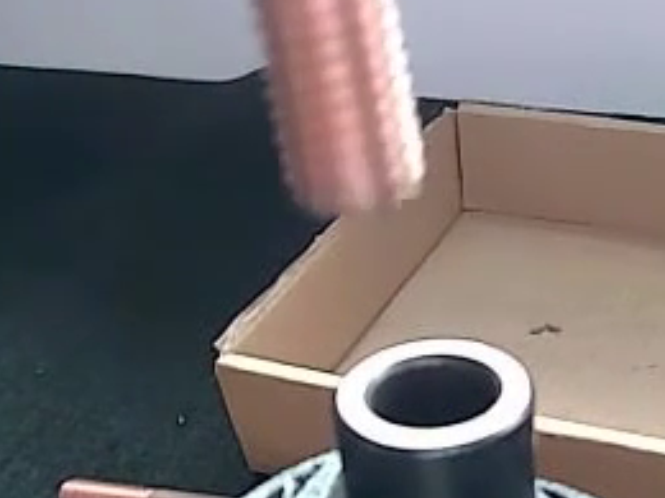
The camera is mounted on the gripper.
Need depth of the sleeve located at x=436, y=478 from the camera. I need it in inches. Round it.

Approximately 4 inches.

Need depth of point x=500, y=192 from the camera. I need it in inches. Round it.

Approximately 17 inches.

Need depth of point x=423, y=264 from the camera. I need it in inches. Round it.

Approximately 16 inches.

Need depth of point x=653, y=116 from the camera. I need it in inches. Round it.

Approximately 19 inches.

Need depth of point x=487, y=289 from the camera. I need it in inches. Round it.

Approximately 16 inches.

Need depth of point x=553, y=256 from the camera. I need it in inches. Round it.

Approximately 16 inches.

